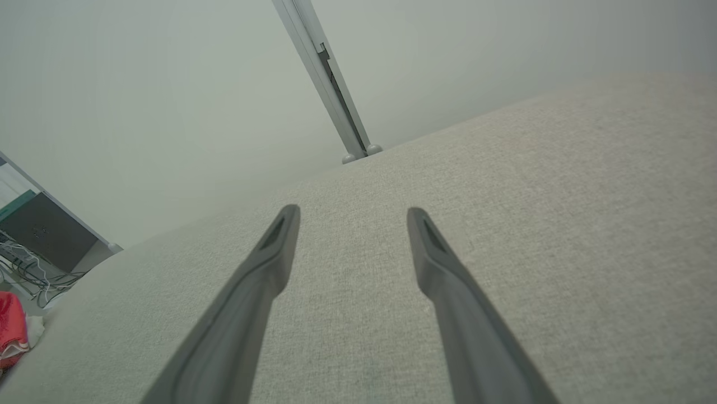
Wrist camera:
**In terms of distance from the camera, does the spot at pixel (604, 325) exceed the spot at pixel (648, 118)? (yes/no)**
no

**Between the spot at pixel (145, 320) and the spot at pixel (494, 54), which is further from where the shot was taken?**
the spot at pixel (494, 54)

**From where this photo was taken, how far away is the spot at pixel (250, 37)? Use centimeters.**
56.4cm

